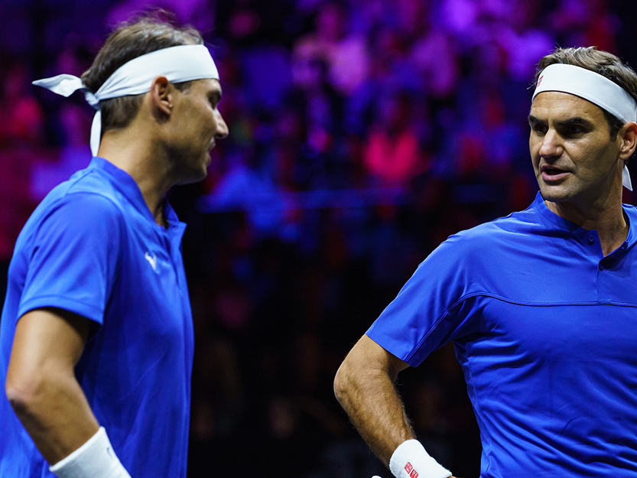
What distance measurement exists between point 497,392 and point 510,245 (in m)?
0.42

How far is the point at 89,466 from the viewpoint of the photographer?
12.4ft

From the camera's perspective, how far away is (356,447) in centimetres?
1375

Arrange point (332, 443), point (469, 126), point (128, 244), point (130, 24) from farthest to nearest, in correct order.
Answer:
point (469, 126) > point (332, 443) > point (130, 24) > point (128, 244)

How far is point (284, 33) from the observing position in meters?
18.0

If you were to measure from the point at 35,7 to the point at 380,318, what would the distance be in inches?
582

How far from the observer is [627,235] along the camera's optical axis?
17.2 ft

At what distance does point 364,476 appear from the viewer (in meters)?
13.6

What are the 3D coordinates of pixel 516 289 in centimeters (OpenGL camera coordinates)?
(52, -13, -483)

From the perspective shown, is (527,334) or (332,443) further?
(332,443)

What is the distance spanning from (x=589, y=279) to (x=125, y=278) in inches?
52.4

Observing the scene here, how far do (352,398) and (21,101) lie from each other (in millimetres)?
12470

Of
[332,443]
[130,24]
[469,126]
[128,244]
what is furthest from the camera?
[469,126]

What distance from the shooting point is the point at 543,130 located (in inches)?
203

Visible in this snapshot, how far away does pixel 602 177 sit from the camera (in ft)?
16.7

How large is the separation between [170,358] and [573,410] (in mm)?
1028

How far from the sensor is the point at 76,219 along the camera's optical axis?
404 centimetres

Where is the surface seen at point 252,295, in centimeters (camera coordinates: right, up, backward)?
(-65, -56, -1819)

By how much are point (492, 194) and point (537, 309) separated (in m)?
12.3

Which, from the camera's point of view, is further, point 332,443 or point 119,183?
point 332,443

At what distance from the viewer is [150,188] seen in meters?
4.82

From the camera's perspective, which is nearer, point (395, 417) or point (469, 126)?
point (395, 417)

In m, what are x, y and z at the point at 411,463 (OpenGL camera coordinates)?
(0.24, -0.58, -4.74)
